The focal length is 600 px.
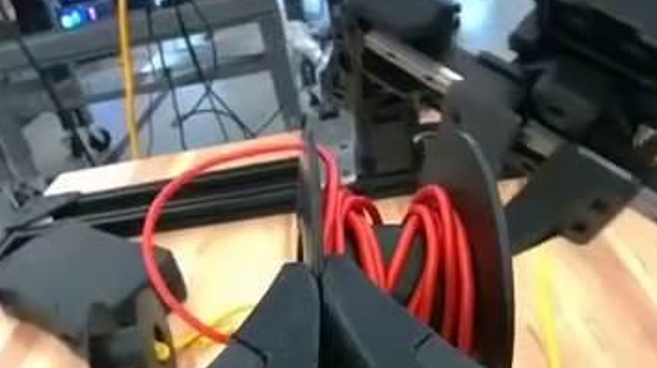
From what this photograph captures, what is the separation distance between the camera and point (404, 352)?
2.77 inches

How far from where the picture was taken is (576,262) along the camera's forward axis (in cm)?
40.6

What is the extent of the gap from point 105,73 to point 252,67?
0.779 metres

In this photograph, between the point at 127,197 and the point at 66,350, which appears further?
the point at 127,197

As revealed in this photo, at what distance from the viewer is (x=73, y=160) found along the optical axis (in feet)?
9.119

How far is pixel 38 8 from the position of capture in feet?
8.307

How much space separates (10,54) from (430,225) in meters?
2.353

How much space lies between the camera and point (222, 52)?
2.143 metres

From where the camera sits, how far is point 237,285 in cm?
45.0

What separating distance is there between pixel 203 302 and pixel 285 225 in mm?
107

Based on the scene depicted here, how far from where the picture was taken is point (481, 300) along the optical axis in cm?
12.6

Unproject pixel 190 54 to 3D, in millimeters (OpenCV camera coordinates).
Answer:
(-471, -440, 2011)

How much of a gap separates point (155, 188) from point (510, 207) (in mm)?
433

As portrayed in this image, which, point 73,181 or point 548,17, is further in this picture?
point 73,181

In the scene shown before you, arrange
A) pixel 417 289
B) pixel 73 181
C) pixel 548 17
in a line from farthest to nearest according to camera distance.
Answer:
pixel 73 181 → pixel 548 17 → pixel 417 289

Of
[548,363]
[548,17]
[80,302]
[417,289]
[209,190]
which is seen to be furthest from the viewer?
[209,190]

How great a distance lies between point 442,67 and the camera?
0.252 m

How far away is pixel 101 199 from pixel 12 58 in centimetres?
185.5

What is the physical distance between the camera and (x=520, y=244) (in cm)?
23.4

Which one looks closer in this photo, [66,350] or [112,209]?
[66,350]

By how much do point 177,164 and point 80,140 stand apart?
7.890ft

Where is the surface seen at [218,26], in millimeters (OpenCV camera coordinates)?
(-360, -512, 1933)

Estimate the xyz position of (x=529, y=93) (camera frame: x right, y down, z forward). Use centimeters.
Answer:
(7.4, -3.4, 23.2)
